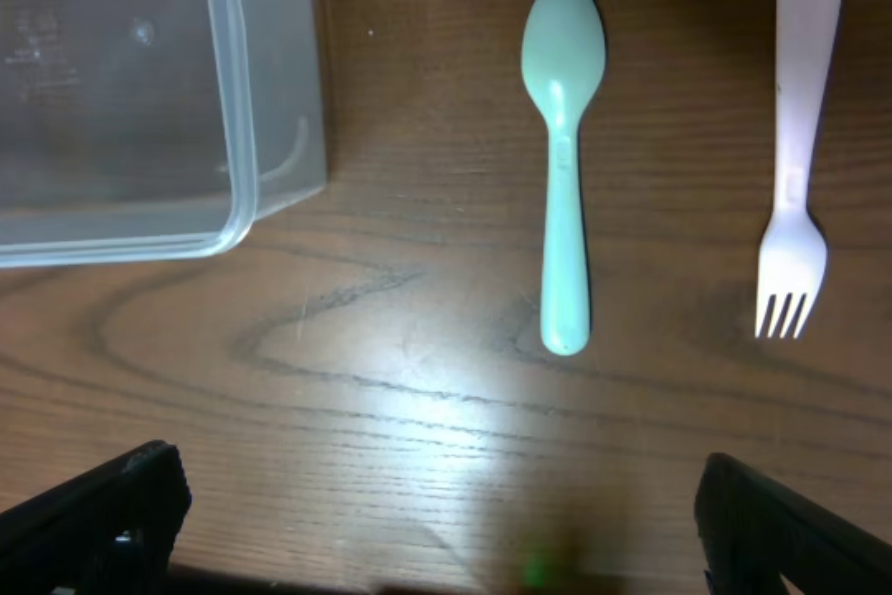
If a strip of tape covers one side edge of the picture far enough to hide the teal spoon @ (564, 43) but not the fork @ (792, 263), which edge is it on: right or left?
left
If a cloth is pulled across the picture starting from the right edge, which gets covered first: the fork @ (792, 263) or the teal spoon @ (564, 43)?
the fork
